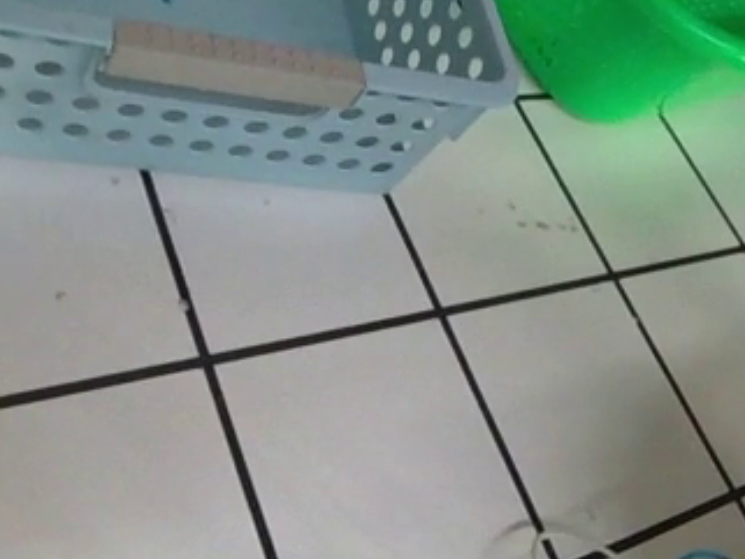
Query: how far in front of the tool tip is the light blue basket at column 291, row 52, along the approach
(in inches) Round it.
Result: 8 inches
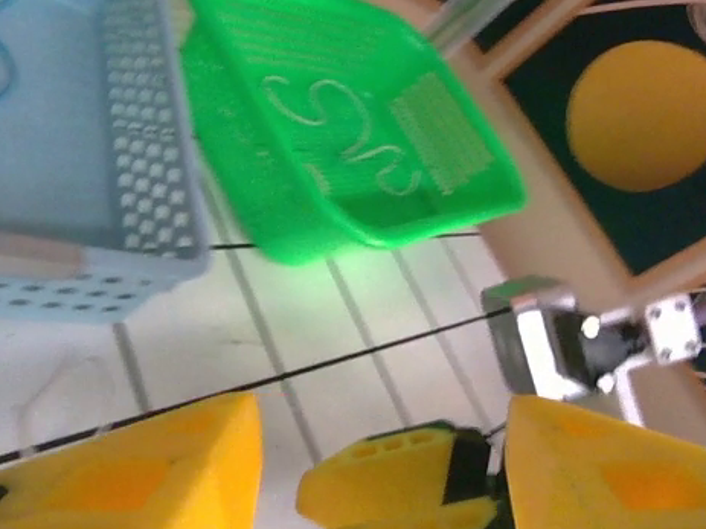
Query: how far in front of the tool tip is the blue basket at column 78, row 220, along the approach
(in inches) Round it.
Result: 9 inches
